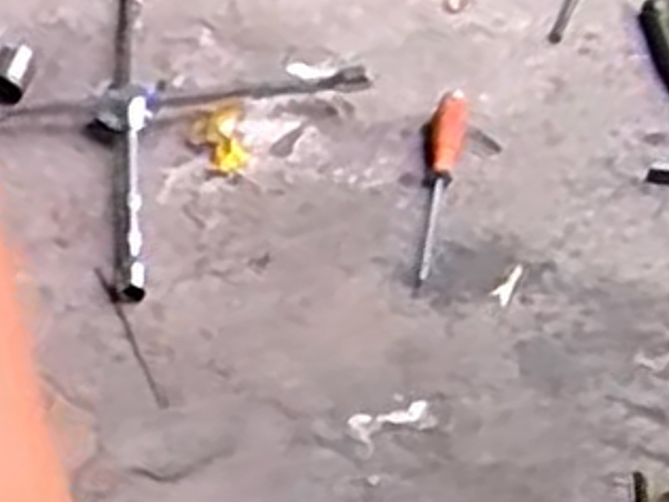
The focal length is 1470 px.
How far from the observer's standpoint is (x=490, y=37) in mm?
1802

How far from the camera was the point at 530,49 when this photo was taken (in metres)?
1.783

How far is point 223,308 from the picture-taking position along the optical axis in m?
1.489

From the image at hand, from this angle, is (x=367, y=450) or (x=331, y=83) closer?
(x=367, y=450)

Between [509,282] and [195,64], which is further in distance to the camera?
[195,64]

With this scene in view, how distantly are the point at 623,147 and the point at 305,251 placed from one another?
14.98 inches

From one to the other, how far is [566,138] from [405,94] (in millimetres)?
196

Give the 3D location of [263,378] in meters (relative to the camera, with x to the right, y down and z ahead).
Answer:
(-0.068, 0.122, 1.411)

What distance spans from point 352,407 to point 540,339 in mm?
201

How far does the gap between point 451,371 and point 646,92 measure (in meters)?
0.484

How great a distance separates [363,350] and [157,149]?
1.216 ft

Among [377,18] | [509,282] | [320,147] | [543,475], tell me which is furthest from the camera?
[377,18]

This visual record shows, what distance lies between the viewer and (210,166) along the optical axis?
5.381 ft

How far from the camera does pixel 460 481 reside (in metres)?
1.301

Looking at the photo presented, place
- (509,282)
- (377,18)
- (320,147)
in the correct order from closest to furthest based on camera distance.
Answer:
(509,282)
(320,147)
(377,18)

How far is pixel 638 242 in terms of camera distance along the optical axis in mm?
1536

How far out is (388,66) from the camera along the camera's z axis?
1754mm

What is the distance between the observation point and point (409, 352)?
144.0cm

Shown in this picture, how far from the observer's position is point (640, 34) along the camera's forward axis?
179.3 centimetres

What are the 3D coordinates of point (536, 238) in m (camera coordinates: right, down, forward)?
(0.210, -0.013, 1.536)

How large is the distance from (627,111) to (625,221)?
0.586ft

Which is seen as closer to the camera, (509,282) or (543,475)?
(543,475)

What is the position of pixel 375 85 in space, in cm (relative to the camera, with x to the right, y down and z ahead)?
(4.8, -19.0, 170.4)
